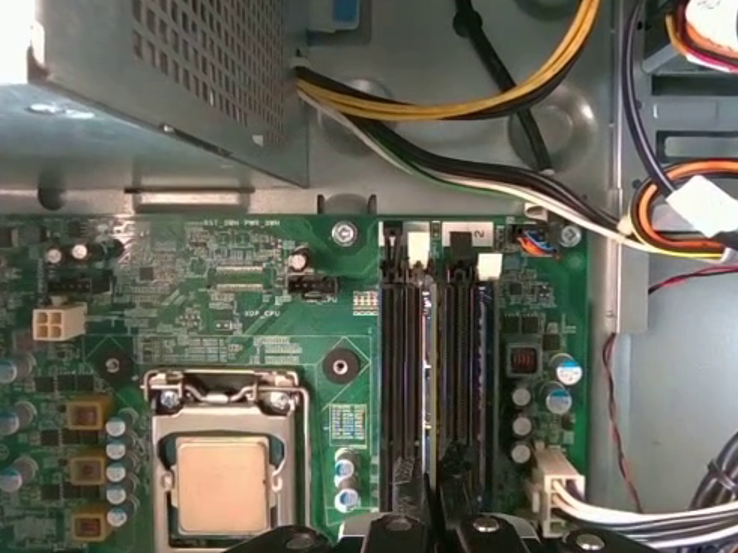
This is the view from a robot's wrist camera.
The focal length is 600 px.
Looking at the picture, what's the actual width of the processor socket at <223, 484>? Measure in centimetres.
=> about 3.0cm
